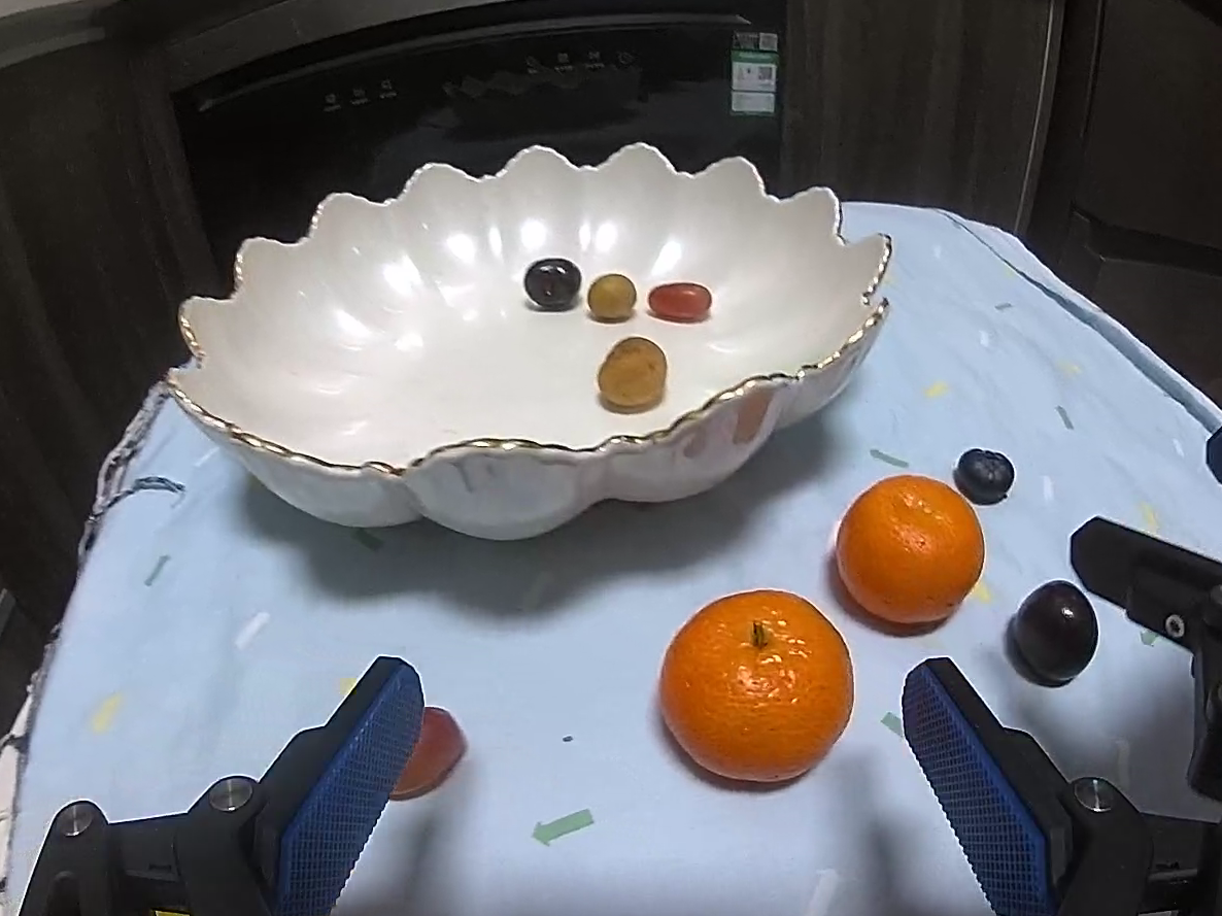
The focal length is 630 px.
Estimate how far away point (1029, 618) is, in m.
0.155
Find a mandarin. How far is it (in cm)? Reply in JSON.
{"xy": [758, 673], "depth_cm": 12.9}
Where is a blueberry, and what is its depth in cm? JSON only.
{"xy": [981, 473], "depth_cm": 20.6}
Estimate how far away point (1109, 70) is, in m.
0.421
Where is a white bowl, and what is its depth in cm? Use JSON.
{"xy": [380, 371], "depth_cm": 26.6}
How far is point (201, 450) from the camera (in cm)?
23.5
